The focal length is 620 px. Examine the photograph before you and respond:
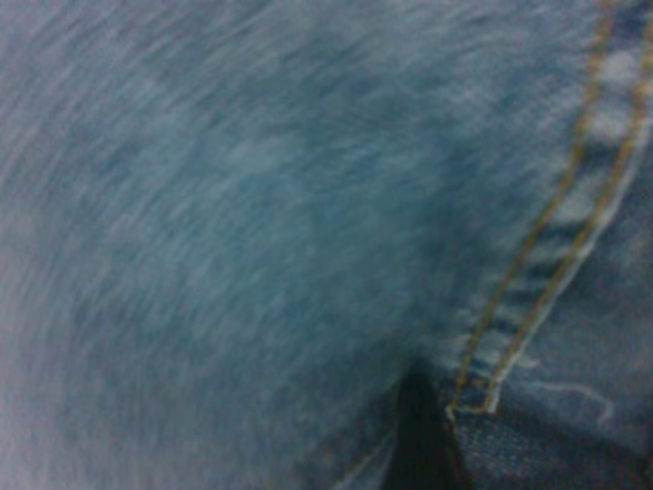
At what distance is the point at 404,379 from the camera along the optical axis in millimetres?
121

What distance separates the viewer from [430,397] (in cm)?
11.1
